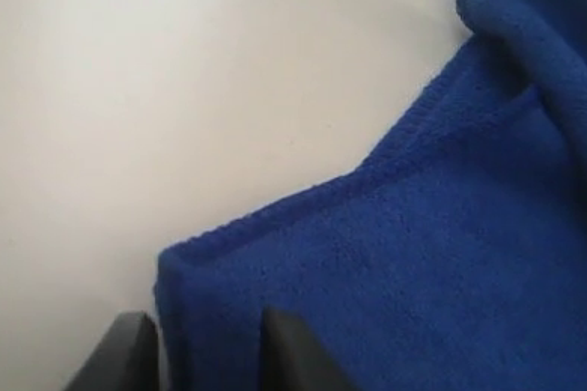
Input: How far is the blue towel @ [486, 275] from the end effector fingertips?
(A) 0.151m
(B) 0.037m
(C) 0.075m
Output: (C) 0.075m
